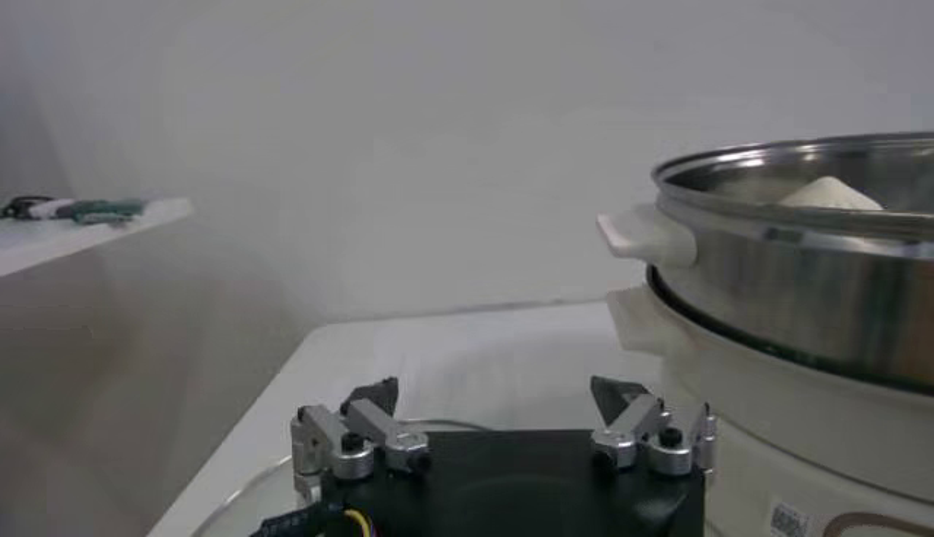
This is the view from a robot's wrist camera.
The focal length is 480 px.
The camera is 28.0cm above the tabletop.
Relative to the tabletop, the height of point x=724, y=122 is 22.5cm.
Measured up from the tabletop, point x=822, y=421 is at 12.7cm.
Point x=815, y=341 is 16.7cm above the tabletop.
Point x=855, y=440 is 12.3cm above the tabletop.
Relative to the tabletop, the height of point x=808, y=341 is 16.6cm.
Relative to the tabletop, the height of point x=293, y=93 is 31.6cm.
